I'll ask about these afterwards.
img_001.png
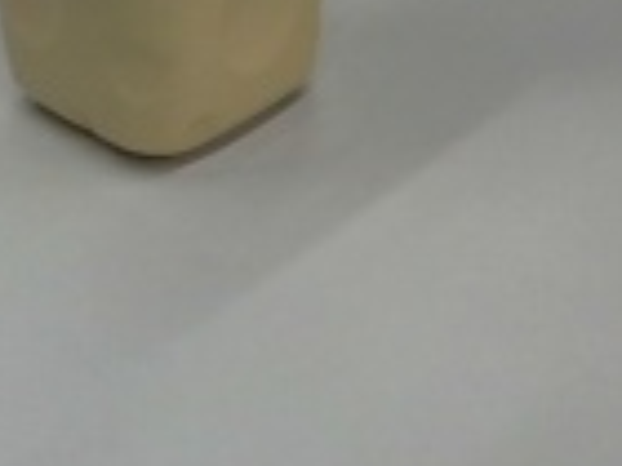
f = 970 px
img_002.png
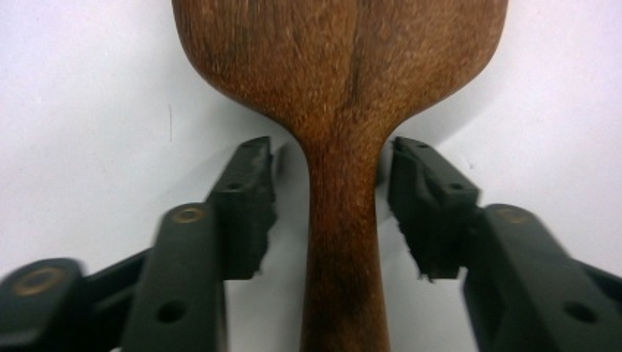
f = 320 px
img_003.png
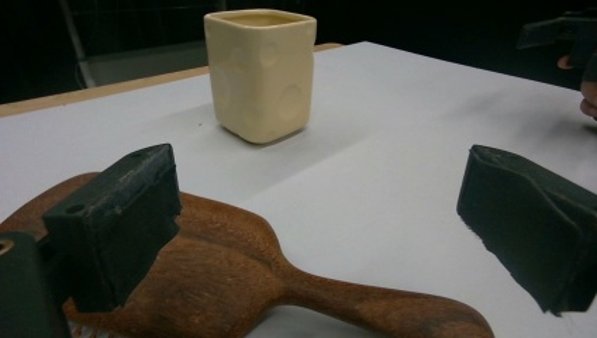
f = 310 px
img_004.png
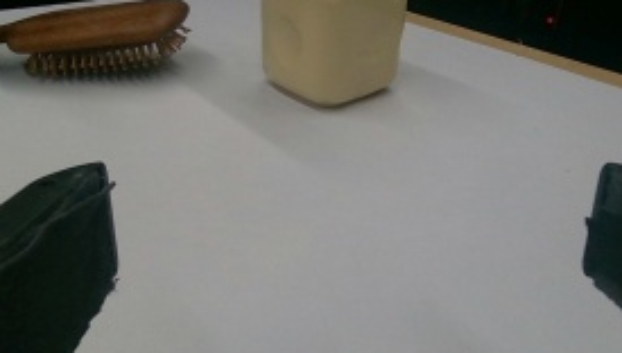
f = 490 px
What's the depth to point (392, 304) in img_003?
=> 14.1 centimetres.
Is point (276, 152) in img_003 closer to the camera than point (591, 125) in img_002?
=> No.
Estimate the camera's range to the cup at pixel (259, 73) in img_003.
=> 25.4 centimetres.
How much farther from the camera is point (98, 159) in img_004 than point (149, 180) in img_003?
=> 19.8 centimetres.
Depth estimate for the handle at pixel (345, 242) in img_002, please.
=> 7.6 centimetres.
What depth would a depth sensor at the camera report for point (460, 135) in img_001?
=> 30.8 centimetres.
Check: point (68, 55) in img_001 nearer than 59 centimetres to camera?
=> Yes.
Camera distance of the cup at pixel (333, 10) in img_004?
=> 29.4 centimetres.
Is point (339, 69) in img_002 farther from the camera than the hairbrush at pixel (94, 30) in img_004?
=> No.
